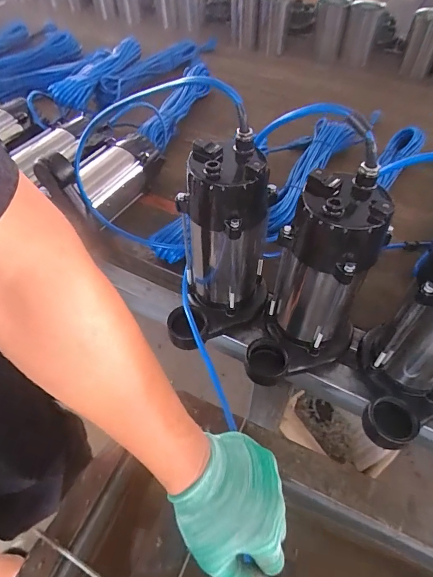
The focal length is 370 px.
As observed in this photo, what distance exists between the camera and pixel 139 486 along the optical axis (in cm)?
49.8

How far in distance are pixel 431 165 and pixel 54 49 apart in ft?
3.83

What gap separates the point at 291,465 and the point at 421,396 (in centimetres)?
17.3

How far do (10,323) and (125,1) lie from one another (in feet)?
4.25

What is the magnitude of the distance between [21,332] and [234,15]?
121.1cm

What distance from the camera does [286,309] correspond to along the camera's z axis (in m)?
0.52

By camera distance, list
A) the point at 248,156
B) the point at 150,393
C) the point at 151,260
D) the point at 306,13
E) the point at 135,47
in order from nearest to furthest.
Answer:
the point at 150,393 < the point at 248,156 < the point at 151,260 < the point at 135,47 < the point at 306,13

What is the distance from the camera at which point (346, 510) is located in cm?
40.9

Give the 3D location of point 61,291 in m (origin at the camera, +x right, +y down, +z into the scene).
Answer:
(-0.096, 0.002, 0.229)

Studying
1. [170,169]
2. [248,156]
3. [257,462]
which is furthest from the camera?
[170,169]

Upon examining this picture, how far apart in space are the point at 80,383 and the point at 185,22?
51.53 inches

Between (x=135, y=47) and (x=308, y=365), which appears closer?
(x=308, y=365)

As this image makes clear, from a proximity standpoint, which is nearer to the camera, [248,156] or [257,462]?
[257,462]

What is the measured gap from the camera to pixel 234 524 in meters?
0.32

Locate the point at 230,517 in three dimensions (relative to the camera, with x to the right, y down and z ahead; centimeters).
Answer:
(1.2, 20.1, 32.2)

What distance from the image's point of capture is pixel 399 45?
111.1 cm

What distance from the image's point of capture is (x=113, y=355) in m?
0.26

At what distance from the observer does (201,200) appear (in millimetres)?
394

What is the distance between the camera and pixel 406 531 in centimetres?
38.0

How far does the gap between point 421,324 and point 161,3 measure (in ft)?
4.21

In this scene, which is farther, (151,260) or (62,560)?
(151,260)

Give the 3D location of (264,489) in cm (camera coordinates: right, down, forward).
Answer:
(4.4, 18.5, 33.7)

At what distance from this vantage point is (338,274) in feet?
1.18
